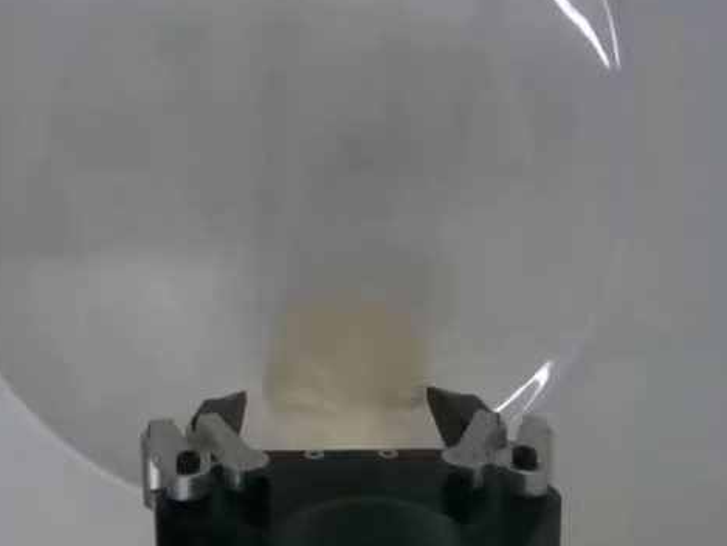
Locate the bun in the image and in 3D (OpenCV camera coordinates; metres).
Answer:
[340,355], at (-0.012, 0.041, 0.254)

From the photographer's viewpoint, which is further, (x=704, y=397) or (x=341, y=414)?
(x=704, y=397)

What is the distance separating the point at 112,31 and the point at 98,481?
0.658 ft

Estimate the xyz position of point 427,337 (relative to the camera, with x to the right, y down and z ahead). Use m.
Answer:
(0.032, 0.033, 0.268)

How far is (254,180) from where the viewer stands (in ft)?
0.754

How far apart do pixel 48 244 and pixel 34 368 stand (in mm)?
55

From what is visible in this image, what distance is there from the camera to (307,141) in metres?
0.235

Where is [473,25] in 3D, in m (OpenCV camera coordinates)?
(0.051, -0.116, 0.247)

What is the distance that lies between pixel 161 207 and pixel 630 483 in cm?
32.6

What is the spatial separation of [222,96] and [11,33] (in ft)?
0.272

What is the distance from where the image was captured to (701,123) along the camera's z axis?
0.306m

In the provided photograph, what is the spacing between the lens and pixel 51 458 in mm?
219

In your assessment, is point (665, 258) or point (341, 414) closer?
point (341, 414)

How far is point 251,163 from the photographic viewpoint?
22.8 cm

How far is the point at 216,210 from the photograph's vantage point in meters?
0.226

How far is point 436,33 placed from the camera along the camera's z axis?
9.60 inches

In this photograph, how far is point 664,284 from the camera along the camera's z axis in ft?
1.036

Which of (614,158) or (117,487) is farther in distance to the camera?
(614,158)
